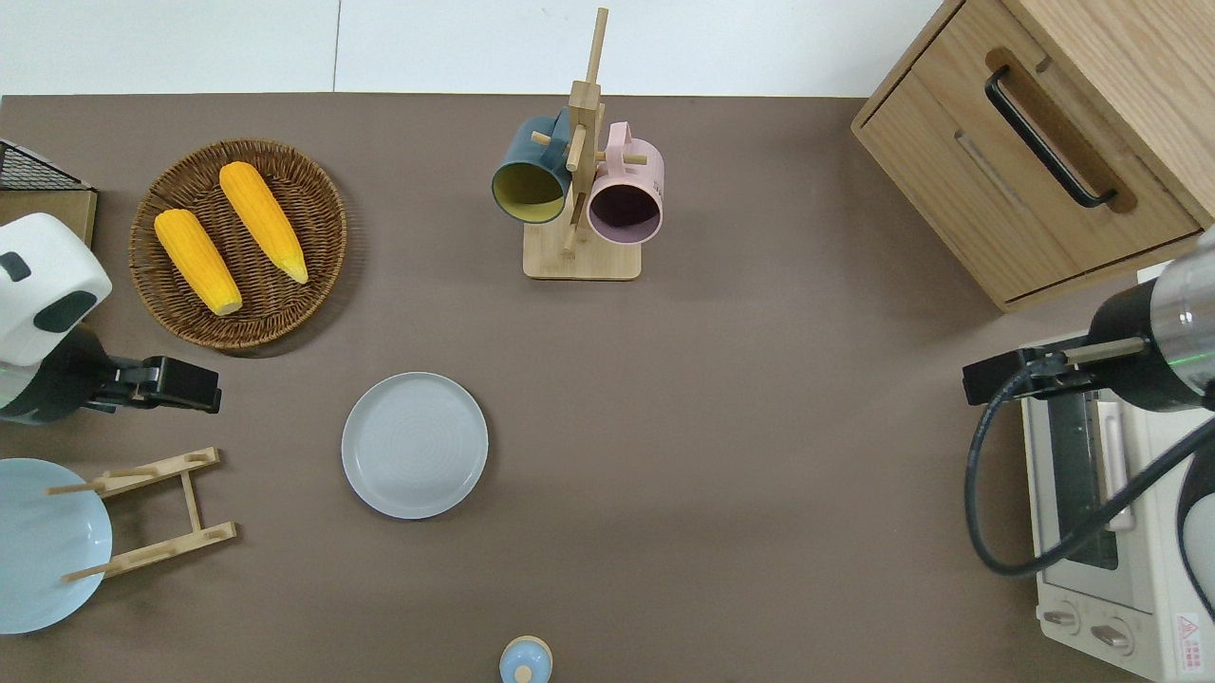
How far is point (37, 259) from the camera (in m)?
0.380
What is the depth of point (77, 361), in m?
0.424
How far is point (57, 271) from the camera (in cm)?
37.9
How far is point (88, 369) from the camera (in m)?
0.434
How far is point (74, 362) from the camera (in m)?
0.422
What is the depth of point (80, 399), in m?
0.436
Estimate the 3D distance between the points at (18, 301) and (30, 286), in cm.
1.0
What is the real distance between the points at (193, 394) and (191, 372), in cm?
1.6
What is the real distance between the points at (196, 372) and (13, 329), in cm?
13.3
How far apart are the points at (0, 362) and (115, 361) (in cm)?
9.1
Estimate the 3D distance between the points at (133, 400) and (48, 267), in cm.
13.6
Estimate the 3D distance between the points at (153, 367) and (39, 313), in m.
0.095
